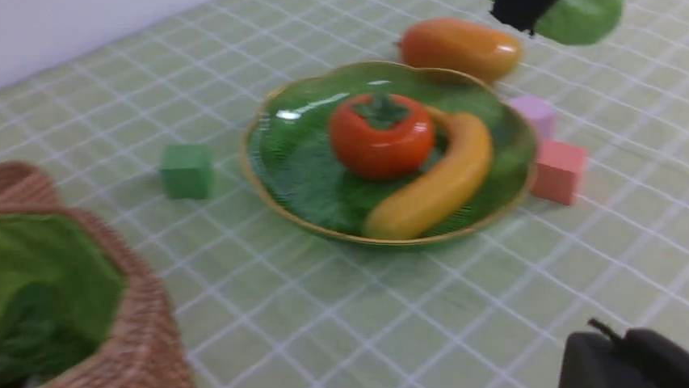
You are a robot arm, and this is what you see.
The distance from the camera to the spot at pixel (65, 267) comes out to 46.0 cm.
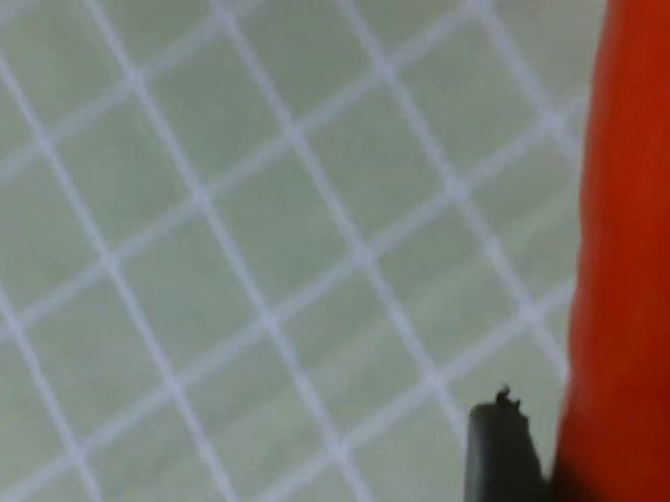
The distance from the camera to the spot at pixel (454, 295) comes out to 29.0 cm.
